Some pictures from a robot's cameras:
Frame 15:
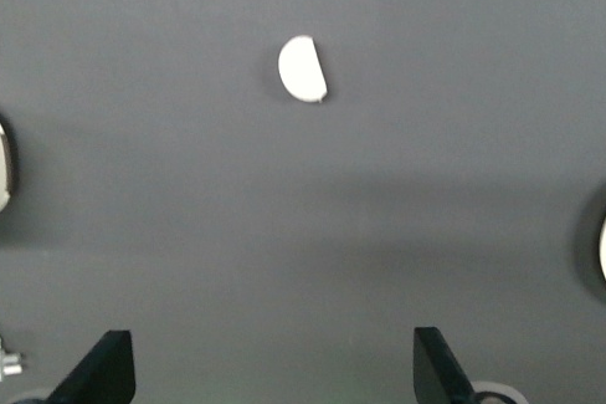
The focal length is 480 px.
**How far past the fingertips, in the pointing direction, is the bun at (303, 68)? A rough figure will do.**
Still 345mm.

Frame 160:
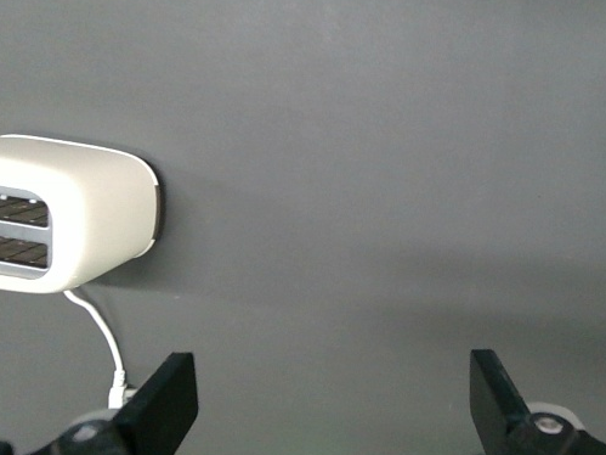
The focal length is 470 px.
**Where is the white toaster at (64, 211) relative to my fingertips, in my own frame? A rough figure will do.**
Looks like 269mm to the left, 30mm up and 272mm forward.

